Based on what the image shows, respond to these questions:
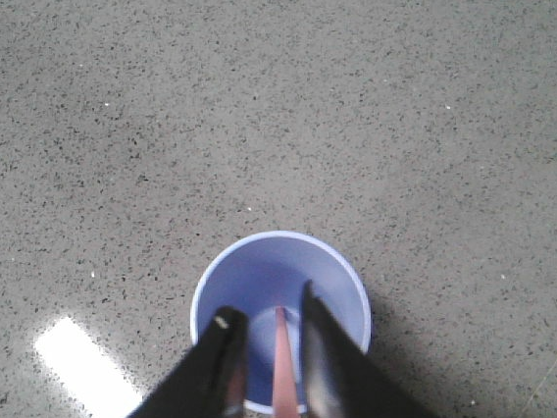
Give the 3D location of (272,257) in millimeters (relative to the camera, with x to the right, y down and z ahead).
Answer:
(-3, 24, 240)

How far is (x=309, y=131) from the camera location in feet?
1.223

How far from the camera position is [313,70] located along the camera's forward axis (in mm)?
396

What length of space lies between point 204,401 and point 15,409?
280mm

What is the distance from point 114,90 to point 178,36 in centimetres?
7.3

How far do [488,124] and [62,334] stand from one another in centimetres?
34.0

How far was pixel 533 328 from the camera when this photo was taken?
0.317 m

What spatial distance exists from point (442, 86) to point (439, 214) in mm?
111

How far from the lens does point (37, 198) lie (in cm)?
34.7

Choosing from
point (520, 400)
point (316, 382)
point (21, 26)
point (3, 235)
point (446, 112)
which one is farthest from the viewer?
point (21, 26)

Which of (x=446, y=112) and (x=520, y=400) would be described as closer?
(x=520, y=400)

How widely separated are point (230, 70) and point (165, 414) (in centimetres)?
35.6

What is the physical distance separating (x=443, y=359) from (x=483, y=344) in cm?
2.8

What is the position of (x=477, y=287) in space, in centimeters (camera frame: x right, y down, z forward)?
(13.1, 5.2, 32.7)

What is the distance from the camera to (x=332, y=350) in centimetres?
8.9

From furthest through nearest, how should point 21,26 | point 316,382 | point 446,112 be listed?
point 21,26 → point 446,112 → point 316,382

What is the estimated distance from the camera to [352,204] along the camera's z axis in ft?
1.145

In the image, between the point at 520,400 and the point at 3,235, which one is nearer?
the point at 520,400

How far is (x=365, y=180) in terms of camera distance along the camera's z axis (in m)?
0.357

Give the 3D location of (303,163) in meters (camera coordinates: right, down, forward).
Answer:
(0.019, -0.034, 0.362)

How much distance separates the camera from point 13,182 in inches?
13.86

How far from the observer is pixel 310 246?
0.742 ft
